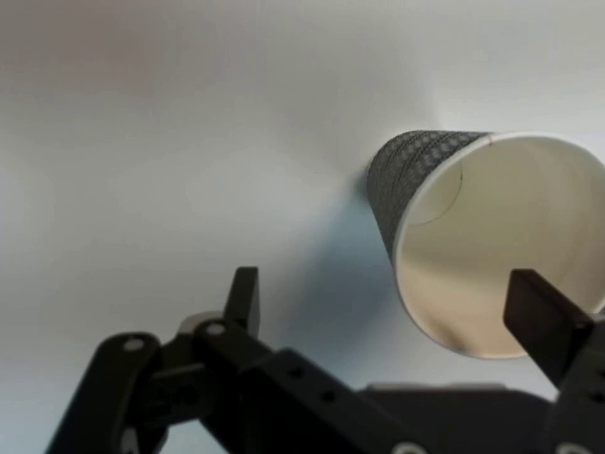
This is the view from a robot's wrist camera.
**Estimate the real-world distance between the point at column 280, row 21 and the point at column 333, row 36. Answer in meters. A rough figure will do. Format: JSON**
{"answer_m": 0.03}

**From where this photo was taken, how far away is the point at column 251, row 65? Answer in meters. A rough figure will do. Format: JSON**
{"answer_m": 0.26}

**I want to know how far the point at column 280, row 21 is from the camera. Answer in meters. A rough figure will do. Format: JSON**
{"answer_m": 0.25}

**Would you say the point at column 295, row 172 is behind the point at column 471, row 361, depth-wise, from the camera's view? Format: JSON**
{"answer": false}

